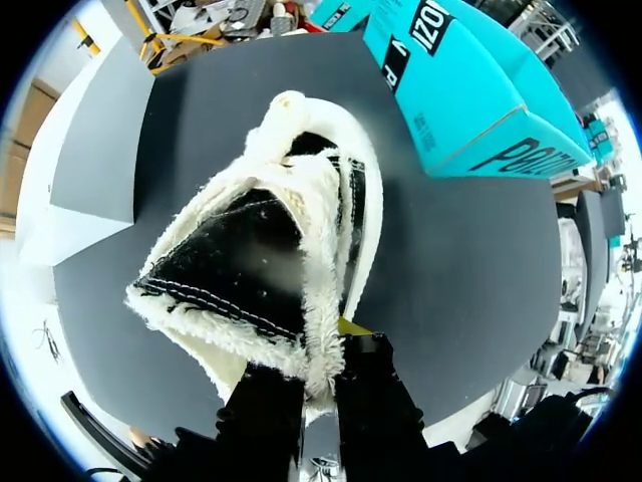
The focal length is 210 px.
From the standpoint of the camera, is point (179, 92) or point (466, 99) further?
point (179, 92)

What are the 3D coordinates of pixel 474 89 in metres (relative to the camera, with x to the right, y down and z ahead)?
(0.123, -0.120, 0.105)

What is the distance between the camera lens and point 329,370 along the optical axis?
0.069 metres

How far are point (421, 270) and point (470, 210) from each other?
11.2 centimetres

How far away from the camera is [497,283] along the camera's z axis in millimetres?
223

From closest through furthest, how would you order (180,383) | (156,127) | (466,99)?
(466,99), (180,383), (156,127)

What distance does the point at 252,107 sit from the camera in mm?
219

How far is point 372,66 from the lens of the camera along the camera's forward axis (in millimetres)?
238

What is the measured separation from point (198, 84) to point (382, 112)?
0.906 feet

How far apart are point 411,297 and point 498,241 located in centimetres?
16.7

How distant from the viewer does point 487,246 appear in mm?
226

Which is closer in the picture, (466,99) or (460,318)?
(466,99)

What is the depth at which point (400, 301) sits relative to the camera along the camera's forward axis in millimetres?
211

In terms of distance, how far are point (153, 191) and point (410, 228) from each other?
0.314 meters

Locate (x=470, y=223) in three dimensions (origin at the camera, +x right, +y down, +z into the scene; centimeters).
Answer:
(19.2, -2.0, 22.6)

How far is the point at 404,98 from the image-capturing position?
21.1 centimetres

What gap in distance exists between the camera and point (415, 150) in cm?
22.7
